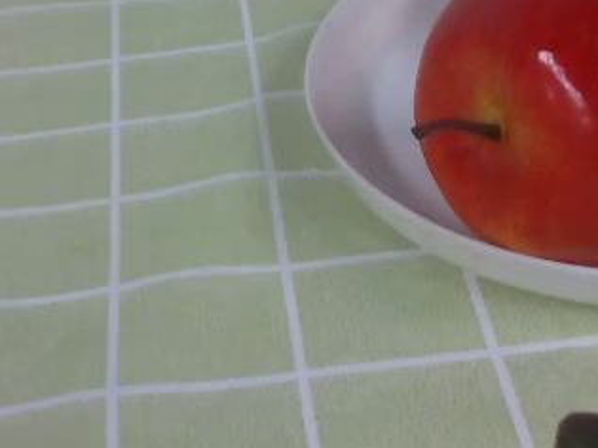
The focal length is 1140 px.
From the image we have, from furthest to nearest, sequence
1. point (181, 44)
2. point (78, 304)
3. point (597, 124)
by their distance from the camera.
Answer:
point (181, 44)
point (78, 304)
point (597, 124)

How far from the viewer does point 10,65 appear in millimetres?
415

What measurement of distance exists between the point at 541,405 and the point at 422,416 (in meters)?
0.028

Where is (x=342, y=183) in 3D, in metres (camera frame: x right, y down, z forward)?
(0.013, -0.012, 0.345)

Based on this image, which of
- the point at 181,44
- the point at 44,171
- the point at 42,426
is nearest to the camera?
the point at 42,426

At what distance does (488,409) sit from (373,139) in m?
0.106

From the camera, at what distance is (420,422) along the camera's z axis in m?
0.274

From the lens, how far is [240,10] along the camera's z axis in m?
0.430

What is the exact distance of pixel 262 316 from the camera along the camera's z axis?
1.002ft

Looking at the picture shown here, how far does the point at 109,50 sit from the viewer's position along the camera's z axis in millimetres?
417

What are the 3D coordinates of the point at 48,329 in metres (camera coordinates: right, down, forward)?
(-0.068, 0.029, 0.308)

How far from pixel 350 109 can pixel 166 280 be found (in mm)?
84

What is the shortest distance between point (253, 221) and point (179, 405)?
7.2 cm

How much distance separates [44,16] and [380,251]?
191mm

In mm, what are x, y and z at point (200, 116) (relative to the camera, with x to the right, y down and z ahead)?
(-33, -36, 379)

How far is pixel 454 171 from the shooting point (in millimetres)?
292

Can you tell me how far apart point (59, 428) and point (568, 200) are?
0.437 feet

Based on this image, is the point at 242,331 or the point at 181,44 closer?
the point at 242,331

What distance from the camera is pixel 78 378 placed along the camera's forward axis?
0.293 m

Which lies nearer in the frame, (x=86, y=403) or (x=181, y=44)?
(x=86, y=403)

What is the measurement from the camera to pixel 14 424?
0.282m

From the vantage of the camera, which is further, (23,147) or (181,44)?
(181,44)

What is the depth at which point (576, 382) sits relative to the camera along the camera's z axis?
0.281 meters
